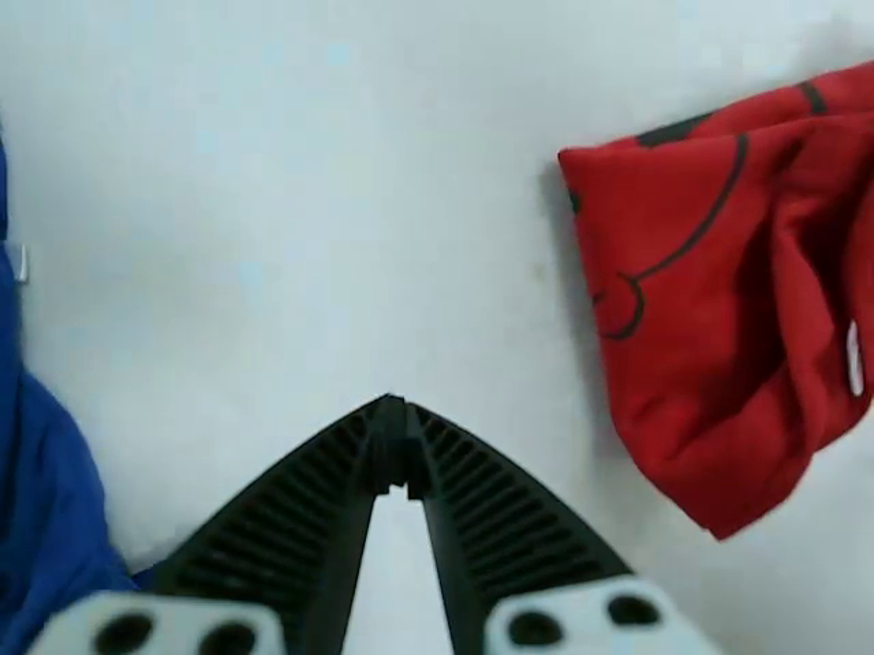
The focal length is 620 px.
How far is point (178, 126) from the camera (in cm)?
20.3
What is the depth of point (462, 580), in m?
0.084
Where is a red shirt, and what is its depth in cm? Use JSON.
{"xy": [723, 314], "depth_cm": 20.6}
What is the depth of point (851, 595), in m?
0.238
